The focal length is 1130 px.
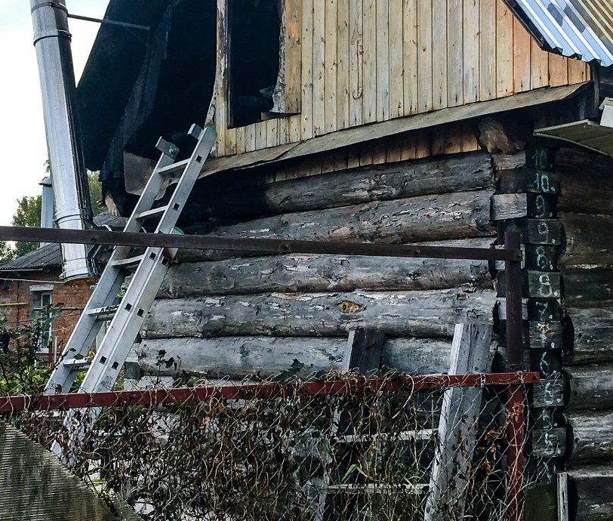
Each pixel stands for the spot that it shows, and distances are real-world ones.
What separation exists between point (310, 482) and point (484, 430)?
80 cm

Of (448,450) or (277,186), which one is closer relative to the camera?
(448,450)

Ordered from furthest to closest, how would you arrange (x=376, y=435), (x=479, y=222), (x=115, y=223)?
(x=115, y=223)
(x=479, y=222)
(x=376, y=435)

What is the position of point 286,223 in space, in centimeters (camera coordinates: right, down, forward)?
(-12, -25, 745)

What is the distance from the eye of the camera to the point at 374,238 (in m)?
6.43

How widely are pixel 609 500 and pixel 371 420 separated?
1.46m

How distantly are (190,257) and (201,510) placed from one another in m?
4.74

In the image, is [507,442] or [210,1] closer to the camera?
[507,442]

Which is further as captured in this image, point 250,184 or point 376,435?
point 250,184

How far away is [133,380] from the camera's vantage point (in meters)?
8.67

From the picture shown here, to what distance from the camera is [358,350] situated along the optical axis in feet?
20.0

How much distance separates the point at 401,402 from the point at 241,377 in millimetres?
3054

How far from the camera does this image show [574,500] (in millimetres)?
5145

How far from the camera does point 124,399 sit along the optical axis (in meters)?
3.69

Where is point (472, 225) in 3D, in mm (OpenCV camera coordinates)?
(827, -174, 5563)

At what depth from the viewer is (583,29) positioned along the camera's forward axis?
4.93m

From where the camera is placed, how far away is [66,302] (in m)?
28.3

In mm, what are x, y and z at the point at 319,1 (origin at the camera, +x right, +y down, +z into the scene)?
(84, -1643, 7121)

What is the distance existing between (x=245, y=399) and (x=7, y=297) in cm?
2818

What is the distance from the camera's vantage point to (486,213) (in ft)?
17.9

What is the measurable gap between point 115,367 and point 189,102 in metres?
3.27

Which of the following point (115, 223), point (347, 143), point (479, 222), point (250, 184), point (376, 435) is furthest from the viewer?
point (115, 223)

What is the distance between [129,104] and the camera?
386 inches
